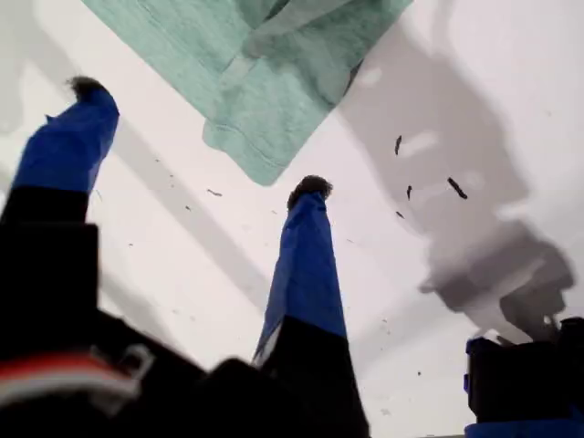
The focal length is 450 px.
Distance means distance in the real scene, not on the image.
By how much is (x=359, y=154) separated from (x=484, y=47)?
7.6 cm

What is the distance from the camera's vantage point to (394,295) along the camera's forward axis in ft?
0.96

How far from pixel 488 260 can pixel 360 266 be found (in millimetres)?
75

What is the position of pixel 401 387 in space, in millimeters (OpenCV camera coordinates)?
(87, 132, 352)

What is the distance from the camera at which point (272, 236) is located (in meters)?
0.30

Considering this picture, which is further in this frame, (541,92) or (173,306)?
(173,306)

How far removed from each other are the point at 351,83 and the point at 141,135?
14.7 centimetres

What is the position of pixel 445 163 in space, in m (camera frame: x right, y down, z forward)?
(0.078, -0.028, 0.224)

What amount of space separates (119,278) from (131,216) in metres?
0.09

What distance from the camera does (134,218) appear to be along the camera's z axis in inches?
13.67

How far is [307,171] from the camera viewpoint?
0.26 meters

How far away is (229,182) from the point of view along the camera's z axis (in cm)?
28.8

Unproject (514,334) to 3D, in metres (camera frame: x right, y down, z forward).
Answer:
(0.138, 0.071, 0.277)

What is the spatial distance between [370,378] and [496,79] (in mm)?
252

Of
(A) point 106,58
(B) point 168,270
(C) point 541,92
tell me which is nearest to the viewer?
(C) point 541,92

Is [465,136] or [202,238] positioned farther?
[202,238]

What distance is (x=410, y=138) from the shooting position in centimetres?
22.3

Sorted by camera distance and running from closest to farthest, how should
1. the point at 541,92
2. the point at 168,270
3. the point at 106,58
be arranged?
1. the point at 541,92
2. the point at 106,58
3. the point at 168,270

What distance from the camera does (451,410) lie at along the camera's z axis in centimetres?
34.7

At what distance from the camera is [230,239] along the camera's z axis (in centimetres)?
32.0

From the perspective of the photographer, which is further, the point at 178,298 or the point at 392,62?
the point at 178,298

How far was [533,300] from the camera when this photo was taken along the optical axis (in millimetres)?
256

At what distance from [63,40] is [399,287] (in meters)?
0.26
